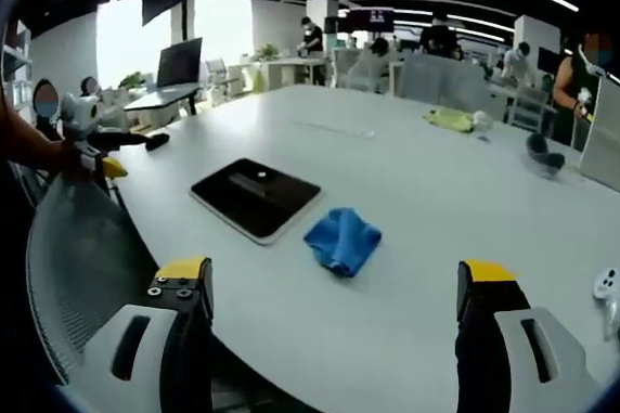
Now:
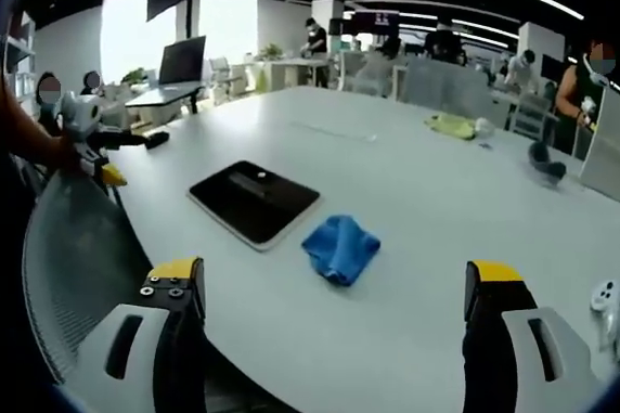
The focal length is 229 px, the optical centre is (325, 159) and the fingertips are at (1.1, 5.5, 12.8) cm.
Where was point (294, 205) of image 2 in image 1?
[295, 202]
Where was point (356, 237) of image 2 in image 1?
[358, 229]
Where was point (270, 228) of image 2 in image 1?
[272, 222]
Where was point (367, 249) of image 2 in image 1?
[369, 241]
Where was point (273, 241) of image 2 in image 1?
[276, 235]
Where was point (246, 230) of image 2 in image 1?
[249, 225]
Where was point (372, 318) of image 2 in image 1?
[376, 308]
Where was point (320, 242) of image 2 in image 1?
[322, 235]
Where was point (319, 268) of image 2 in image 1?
[322, 260]
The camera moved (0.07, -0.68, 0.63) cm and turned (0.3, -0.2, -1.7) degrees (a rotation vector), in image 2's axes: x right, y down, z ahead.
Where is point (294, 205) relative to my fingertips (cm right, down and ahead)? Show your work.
Match in image 1: (295, 202)
Lens distortion: small
Corrected for the turn = (295, 202) rotated by (-0.3, 0.2, 1.7) degrees = (295, 202)
Parallax in y = 202 - 205 = -3 px, too small to triangulate
Depth by eye ≈ 37.9 cm
Right of the camera = (x - centre x) * depth / focal length = (294 - 325) * 37.9 / 229 = -5.1 cm
Down from the camera = (y - centre y) * depth / focal length = (205 - 159) * 37.9 / 229 = 7.6 cm
From the fingertips = (right, down, depth) - fingertips = (-5.1, 7.6, 37.9) - (1.1, 5.5, 12.8) = (-6.2, 2.1, 25.1) cm
Between the fingers? no
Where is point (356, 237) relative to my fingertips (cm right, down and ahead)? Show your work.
Match in image 1: (358, 229)
Lens distortion: small
Corrected for the turn = (358, 229) rotated by (-0.3, 0.2, 1.7) degrees = (357, 231)
Parallax in y = 231 - 237 = -6 px, too small to triangulate
Depth by eye ≈ 29.4 cm
Right of the camera ≈ 4.2 cm
Down from the camera ≈ 10.4 cm
From the fingertips = (right, down, depth) - fingertips = (4.2, 10.4, 29.4) - (1.1, 5.5, 12.8) = (3.1, 4.9, 16.6) cm
Between the fingers? no
